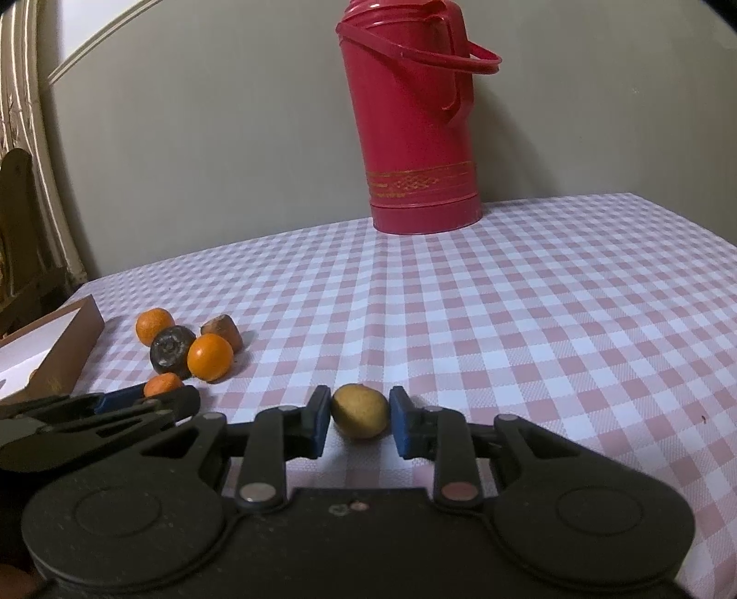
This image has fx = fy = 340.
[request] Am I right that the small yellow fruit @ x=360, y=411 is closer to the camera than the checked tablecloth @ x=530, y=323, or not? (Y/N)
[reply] Y
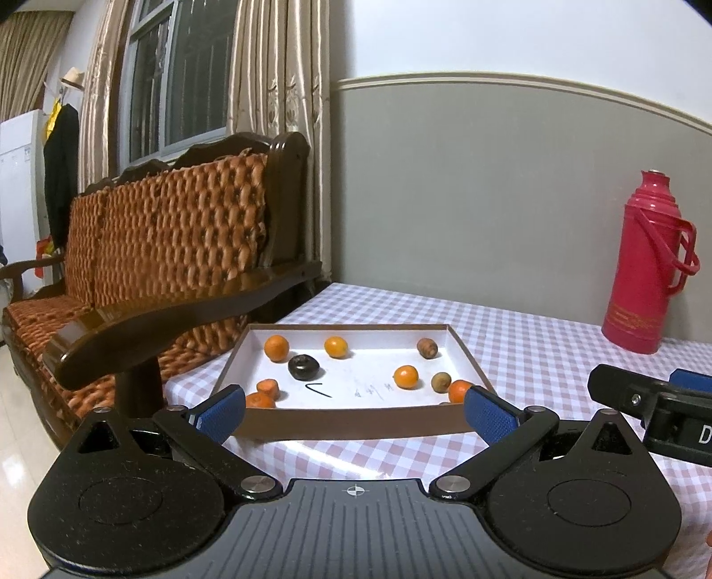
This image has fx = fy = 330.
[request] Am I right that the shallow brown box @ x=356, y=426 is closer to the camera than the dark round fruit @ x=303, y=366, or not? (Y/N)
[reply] Y
